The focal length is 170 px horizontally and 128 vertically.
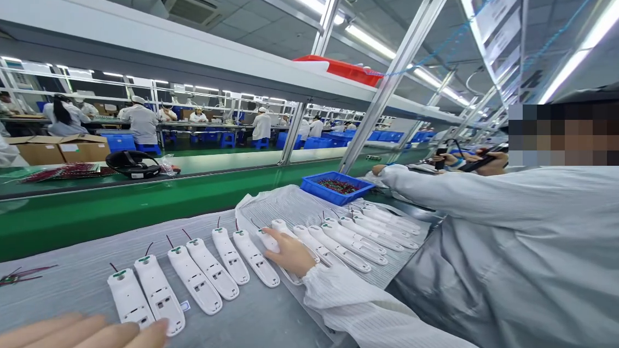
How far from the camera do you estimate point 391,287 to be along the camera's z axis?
716 millimetres

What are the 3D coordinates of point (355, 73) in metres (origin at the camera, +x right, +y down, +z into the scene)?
(0.131, -0.435, 0.695)

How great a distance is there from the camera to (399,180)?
79.3 centimetres

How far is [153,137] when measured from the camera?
240.6 cm

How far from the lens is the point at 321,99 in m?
0.956

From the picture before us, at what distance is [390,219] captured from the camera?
2.157ft

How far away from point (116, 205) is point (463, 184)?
96.5 centimetres

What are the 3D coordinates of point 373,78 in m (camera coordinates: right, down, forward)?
(0.196, -0.440, 0.763)

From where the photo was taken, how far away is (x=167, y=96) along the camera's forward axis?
2876mm

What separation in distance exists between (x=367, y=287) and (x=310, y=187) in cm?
43.6

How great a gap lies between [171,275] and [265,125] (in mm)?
4625

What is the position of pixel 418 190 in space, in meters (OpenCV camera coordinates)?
(0.320, 0.072, 0.738)

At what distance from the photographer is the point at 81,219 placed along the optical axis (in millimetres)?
228

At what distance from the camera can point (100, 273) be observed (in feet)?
0.556

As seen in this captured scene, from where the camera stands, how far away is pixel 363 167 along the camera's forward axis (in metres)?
1.890

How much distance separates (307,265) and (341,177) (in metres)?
0.605
